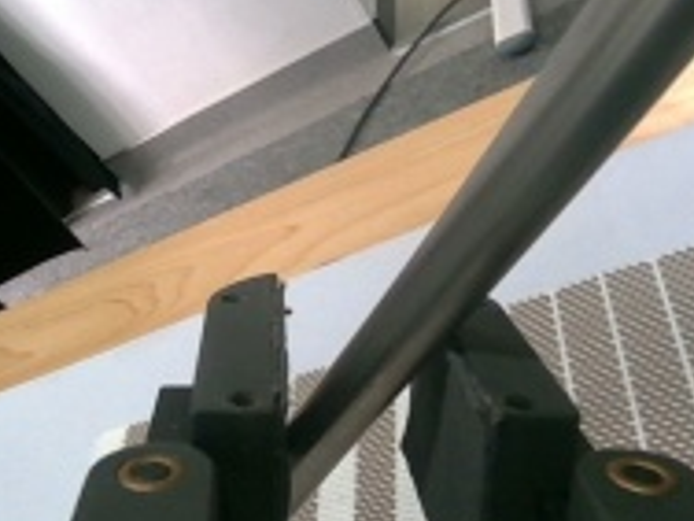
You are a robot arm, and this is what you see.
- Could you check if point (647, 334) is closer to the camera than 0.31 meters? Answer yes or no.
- Yes
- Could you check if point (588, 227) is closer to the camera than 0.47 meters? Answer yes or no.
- Yes
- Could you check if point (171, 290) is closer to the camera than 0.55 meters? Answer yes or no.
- Yes
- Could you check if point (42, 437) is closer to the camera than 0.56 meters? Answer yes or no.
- Yes
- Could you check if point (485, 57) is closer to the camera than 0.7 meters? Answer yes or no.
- No
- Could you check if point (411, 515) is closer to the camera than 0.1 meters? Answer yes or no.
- No
